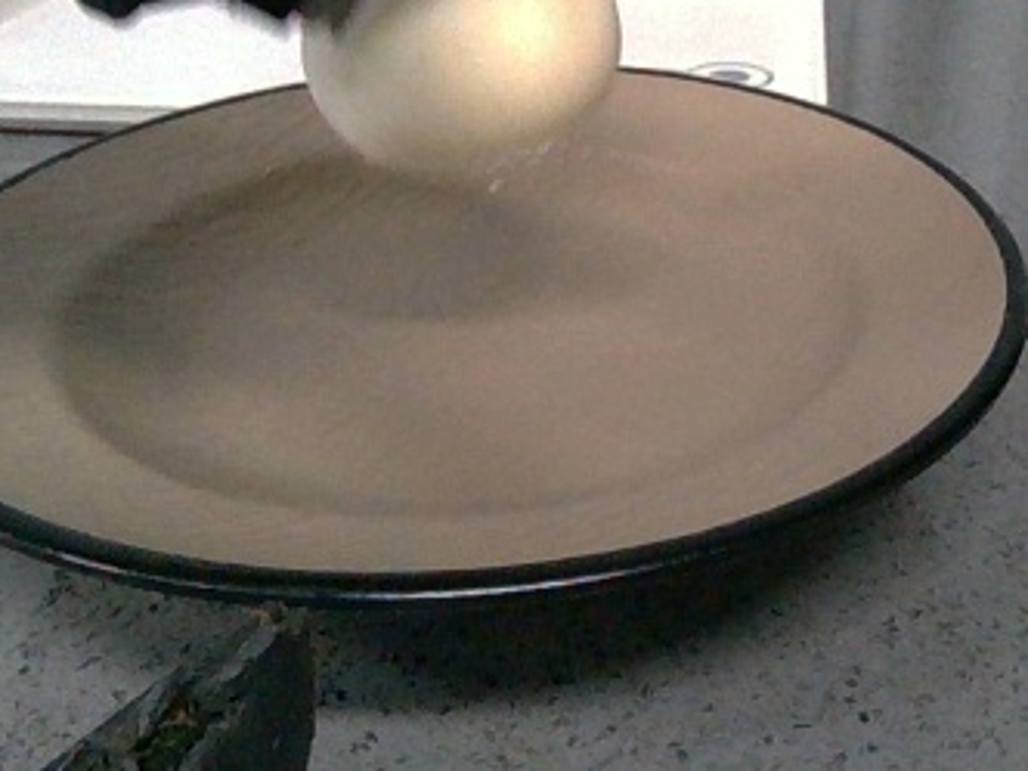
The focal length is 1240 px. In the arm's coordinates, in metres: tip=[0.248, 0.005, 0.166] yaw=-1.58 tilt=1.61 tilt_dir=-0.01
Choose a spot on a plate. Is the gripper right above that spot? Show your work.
Plate: at (212, 360)
Going straight down, the gripper lands: below the picture
Gap right in the picture ≈ -0.112 m
Gap up in the picture ≈ 0.156 m
Picture right, in the arm's axes = (cos(yaw), sin(yaw)) = (cos(-1.58), sin(-1.58)) = (-0.009, -1.000)
Picture up, in the arm's axes = (-sin(yaw), cos(yaw)) = (1.000, -0.009)
Move = gap right × picture right + gap up × picture up = -0.112 × (-0.009, -1.000) + 0.156 × (1.000, -0.009) = (0.157, 0.111) m
Goal = tip + move = (0.248, 0.005) + (0.157, 0.111) = (0.405, 0.116) m
Distance to move = √(0.157² + 0.111²) = 0.192 m
Lined up (within 0.02 m)? 0.192 ≥ 0.02, so no
